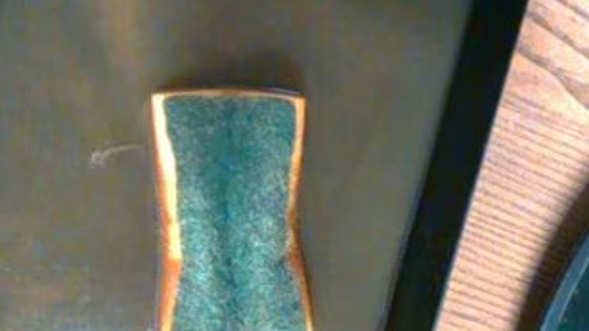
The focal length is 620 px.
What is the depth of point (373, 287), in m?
0.254
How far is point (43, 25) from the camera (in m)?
0.223
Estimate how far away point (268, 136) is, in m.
0.226
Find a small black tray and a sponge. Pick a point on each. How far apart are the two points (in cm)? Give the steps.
Small black tray: pixel (52, 60), depth ≈ 22.5 cm
Sponge: pixel (230, 220), depth ≈ 22.3 cm
Difference across the image ≈ 8.7 cm
Depth difference = 22.5 - 22.3 = 0.2 cm
Straight-line distance = √(difference across the image² + depth difference²) = √(8.7² + 0.2²) = 8.7 cm
